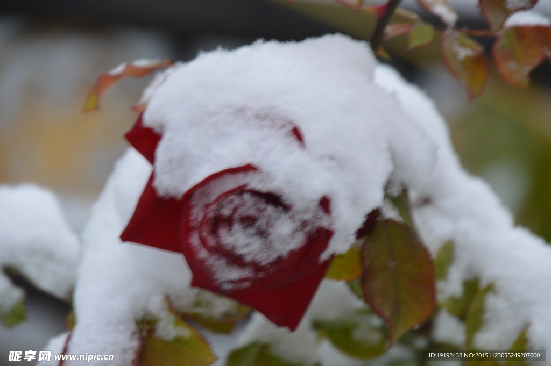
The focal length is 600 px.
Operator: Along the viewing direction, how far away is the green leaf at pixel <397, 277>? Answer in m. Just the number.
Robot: 0.254
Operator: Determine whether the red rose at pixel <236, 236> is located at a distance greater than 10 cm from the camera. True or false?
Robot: True.
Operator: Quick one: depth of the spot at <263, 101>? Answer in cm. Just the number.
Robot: 22.2
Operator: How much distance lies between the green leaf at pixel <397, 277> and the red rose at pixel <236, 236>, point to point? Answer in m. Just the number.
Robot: 0.083
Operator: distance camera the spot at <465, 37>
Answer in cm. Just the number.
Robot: 30.0
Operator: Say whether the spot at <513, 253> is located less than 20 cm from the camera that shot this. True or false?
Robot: False.
